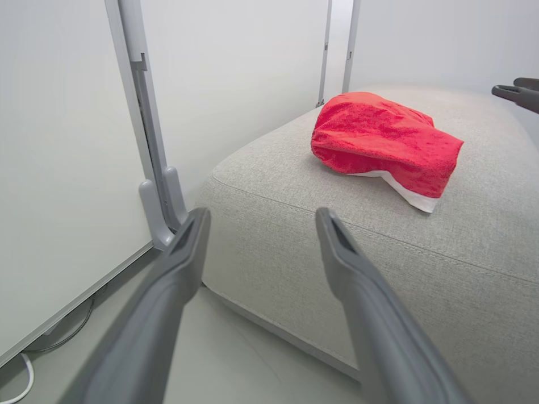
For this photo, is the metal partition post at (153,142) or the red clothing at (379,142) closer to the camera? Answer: The red clothing is nearer the lens.
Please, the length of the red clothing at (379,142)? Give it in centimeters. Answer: 18.7 cm, roughly.
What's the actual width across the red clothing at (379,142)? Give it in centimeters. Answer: 11.0 cm, roughly.
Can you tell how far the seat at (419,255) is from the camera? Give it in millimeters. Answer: Around 299 mm.
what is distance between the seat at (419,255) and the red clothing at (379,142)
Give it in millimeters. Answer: It's about 141 mm.
